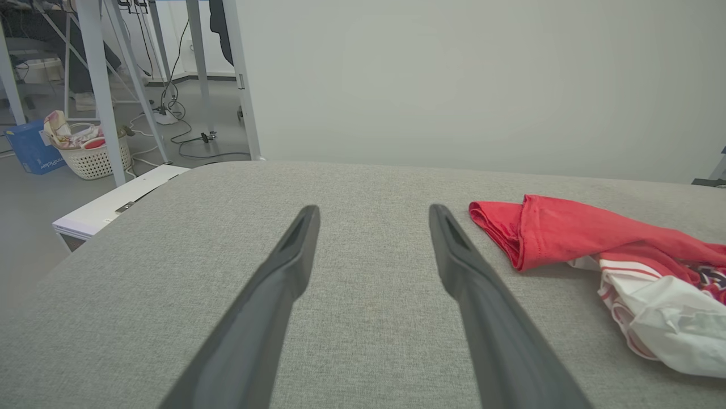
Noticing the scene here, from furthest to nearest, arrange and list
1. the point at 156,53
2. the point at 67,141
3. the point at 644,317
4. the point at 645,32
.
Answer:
the point at 156,53, the point at 67,141, the point at 645,32, the point at 644,317

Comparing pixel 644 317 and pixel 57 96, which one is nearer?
pixel 644 317

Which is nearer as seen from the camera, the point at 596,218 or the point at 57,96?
the point at 596,218

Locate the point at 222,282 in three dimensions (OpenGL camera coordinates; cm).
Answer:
(-12.7, -7.9, -24.8)

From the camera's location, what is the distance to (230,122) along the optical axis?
1.747 m

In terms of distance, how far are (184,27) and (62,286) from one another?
2.932 meters

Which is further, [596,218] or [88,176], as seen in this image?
[88,176]

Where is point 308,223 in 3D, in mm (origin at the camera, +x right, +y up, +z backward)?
(-19, -10, -94)

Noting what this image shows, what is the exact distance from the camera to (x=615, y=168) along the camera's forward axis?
656 mm

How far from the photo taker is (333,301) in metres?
0.233

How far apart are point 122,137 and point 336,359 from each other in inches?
55.73

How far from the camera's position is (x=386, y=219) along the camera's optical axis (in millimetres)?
326

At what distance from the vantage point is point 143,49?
2.010m

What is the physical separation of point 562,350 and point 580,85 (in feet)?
1.946

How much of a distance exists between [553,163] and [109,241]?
845mm

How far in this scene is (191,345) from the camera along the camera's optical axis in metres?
0.201

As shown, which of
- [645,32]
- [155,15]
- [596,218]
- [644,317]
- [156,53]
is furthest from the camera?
[156,53]

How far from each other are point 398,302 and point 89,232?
0.727 meters

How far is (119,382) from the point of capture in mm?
178

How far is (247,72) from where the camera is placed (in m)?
0.637

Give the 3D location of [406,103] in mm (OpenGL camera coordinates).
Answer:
(100, 209, -631)

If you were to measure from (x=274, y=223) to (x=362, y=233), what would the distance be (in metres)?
0.102

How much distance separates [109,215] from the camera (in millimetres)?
633
